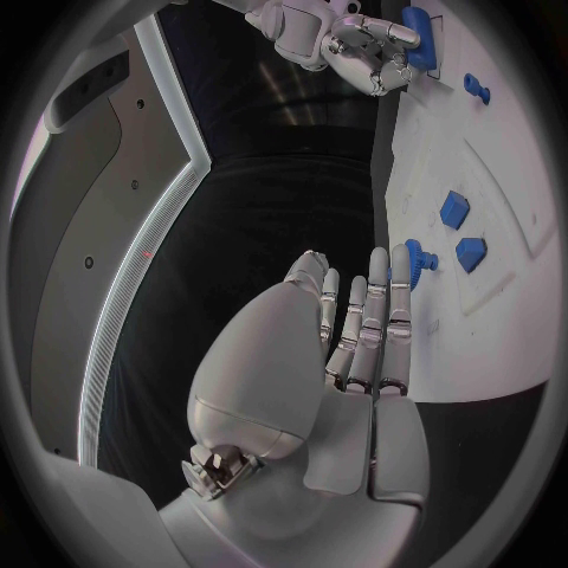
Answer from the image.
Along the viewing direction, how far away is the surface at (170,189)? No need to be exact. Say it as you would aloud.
one thousand one hundred thirty-three millimetres

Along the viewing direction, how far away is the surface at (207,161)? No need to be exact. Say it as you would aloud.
one thousand four hundred eleven millimetres

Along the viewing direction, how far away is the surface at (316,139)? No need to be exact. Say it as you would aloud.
nine hundred eighty-two millimetres

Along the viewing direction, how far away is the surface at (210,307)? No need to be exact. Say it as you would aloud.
seven hundred thirty-four millimetres

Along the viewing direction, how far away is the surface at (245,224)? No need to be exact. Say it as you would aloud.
nine hundred millimetres

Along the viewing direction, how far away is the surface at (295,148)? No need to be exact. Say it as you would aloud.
one thousand ninety-seven millimetres

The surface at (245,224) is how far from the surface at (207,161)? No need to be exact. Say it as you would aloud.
one thousand one hundred eleven millimetres

